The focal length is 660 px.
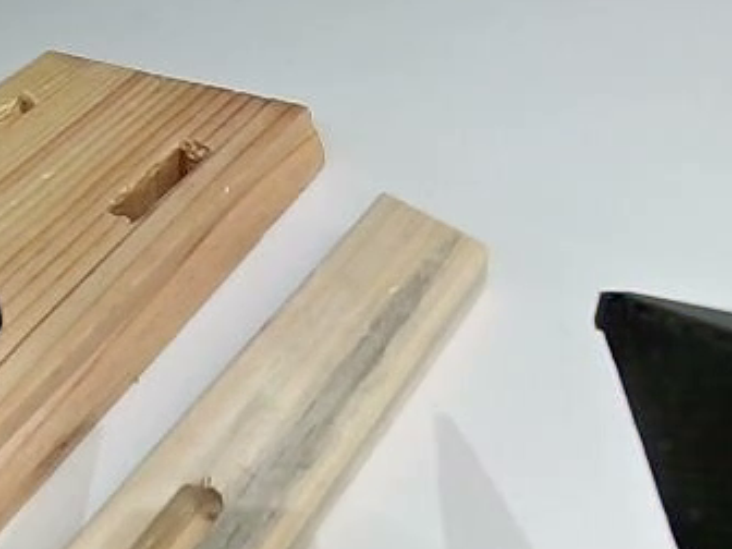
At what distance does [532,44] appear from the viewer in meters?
0.26

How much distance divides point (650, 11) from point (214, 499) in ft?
0.81

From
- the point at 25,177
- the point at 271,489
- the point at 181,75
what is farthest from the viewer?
the point at 181,75

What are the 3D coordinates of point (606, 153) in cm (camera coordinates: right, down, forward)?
(7.5, -3.8, 21.3)

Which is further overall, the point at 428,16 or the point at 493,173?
the point at 428,16

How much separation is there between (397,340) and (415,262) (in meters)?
0.02

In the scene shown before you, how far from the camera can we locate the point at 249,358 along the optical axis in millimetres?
149

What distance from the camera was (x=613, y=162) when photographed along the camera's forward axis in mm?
209

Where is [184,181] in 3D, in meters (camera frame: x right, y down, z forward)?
(-0.053, -0.027, 0.189)

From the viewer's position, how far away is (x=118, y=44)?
12.11 inches

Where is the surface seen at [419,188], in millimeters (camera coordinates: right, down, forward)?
(17, -27, 211)

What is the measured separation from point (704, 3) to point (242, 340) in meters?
0.23

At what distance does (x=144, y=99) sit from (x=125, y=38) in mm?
108

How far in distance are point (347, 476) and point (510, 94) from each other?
0.16m

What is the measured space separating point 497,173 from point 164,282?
0.11 metres

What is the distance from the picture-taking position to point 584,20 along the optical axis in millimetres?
271

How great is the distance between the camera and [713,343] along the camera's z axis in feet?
0.25

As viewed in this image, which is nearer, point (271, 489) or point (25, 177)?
point (271, 489)

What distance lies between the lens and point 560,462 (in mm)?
143

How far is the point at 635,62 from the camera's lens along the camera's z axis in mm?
246

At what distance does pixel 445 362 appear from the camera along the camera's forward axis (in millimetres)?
164

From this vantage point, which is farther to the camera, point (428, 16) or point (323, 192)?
point (428, 16)

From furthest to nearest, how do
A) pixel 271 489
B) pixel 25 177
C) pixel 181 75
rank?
pixel 181 75, pixel 25 177, pixel 271 489
